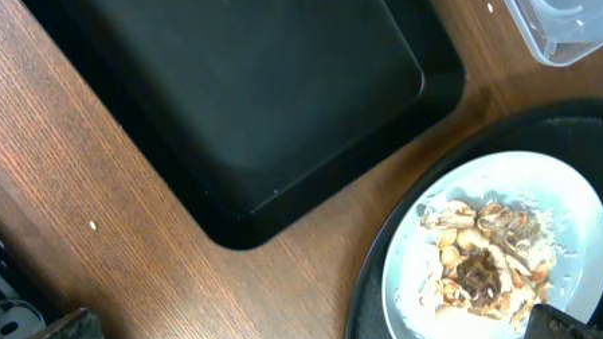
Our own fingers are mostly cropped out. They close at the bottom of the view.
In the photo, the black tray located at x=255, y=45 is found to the left of the gripper.
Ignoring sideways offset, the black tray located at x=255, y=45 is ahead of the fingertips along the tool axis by 0.219 metres.
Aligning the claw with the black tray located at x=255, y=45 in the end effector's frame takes 0.040 metres to the left and 0.024 metres up.
